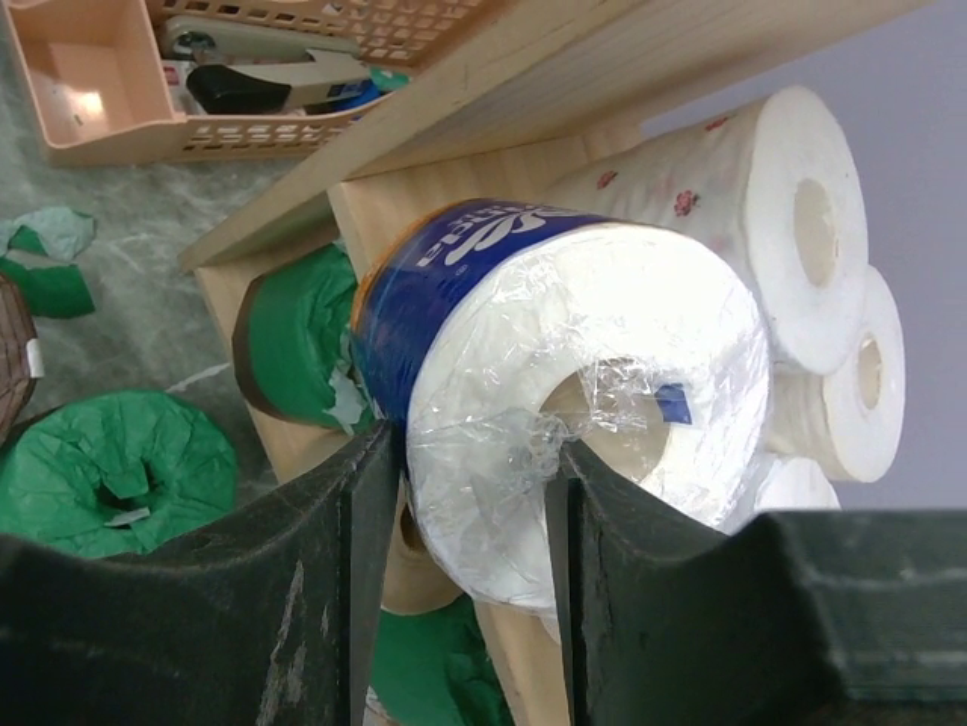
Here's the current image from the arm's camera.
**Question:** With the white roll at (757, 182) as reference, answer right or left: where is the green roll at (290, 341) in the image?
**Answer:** left

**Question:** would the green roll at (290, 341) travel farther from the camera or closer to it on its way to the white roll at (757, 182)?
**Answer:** closer

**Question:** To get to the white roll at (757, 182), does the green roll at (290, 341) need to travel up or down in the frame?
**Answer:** up

